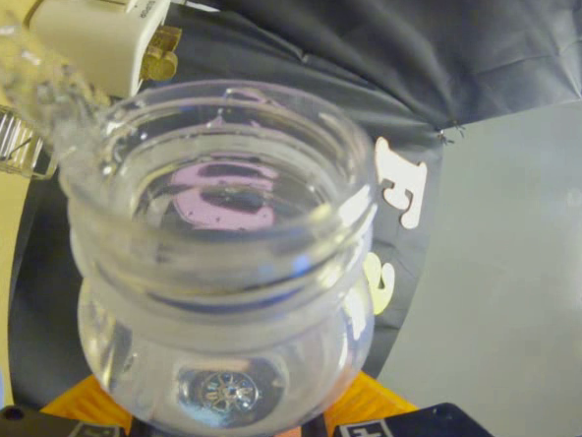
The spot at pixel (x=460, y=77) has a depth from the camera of thirty-seven inches.
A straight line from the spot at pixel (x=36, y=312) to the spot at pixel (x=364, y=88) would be fifty inches long.
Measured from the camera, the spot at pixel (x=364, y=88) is forty-two inches away.
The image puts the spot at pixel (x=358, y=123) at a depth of forty-one inches.
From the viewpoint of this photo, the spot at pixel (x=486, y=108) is forty-three inches away.
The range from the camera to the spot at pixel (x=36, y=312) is twenty-one inches.
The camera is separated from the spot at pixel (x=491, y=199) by forty-seven inches.
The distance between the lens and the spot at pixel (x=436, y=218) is fifty inches.
